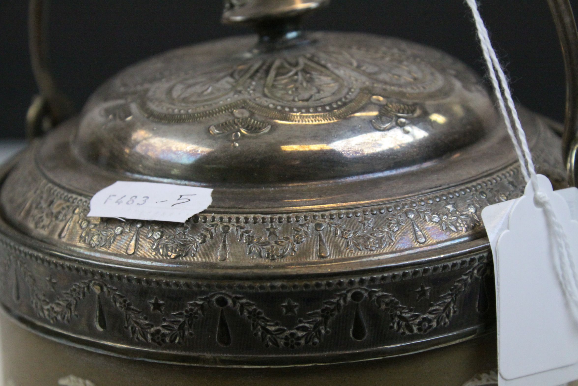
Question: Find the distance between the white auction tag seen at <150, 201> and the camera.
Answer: 22.6cm from the camera.

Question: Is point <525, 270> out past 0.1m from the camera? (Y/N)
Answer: Y

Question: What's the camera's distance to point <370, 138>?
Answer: Its depth is about 23.0cm.

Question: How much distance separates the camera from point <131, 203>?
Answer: 22.7cm from the camera.

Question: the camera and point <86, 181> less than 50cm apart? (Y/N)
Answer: Y

